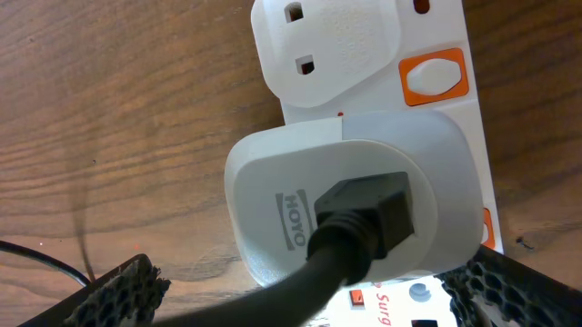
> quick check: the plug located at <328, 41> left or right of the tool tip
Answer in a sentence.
With respect to the fingers, the plug located at <328, 41> is located on the right.
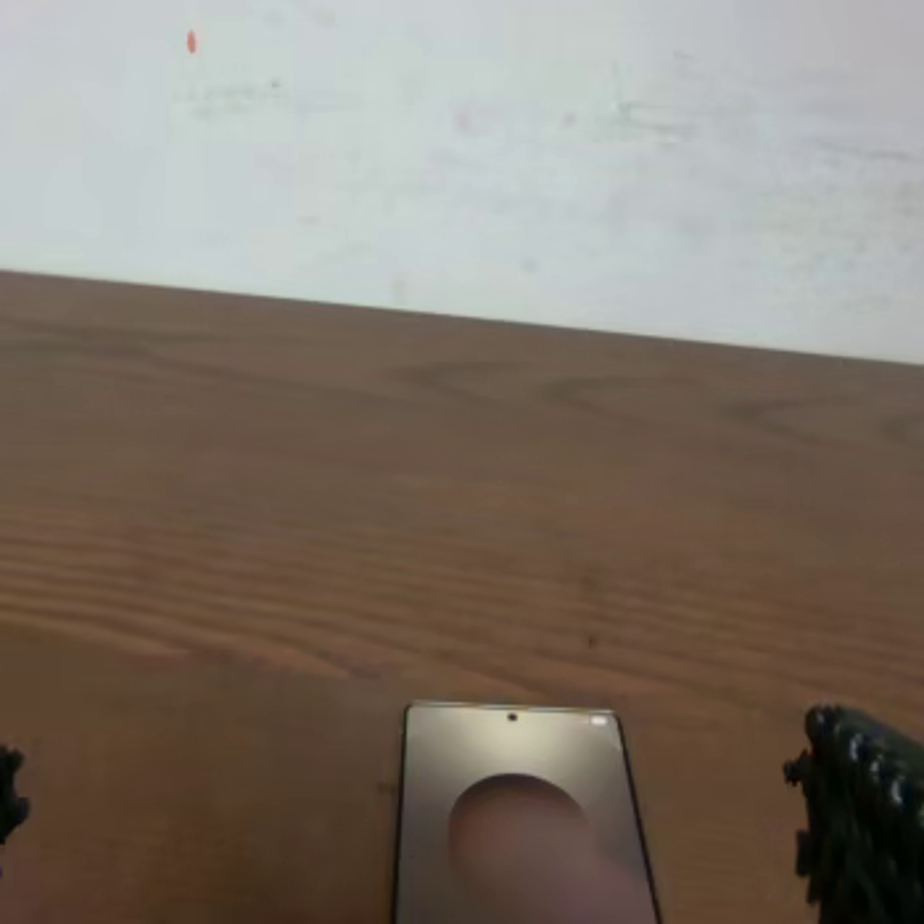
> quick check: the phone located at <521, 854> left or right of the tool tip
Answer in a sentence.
With respect to the fingers, the phone located at <521, 854> is located on the right.
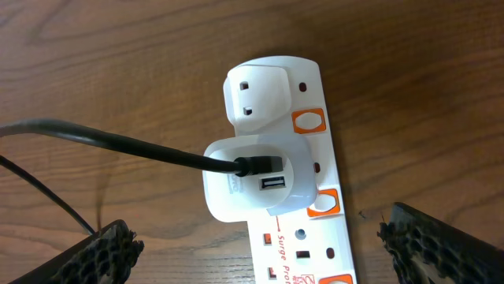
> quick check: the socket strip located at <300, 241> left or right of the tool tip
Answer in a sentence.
With respect to the fingers, the socket strip located at <300, 241> is located on the right.
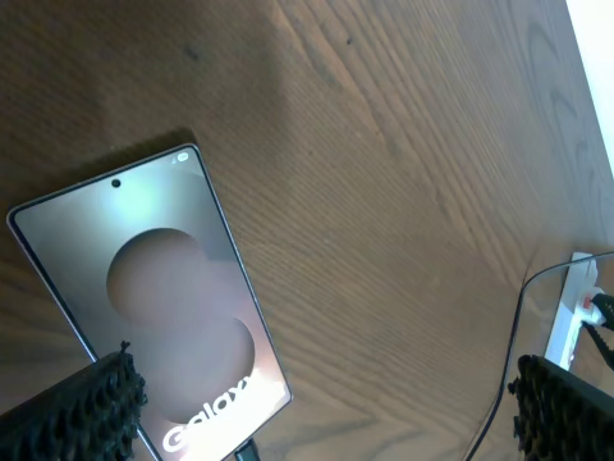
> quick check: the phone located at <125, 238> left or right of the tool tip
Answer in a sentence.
With respect to the fingers, the phone located at <125, 238> is located on the left.
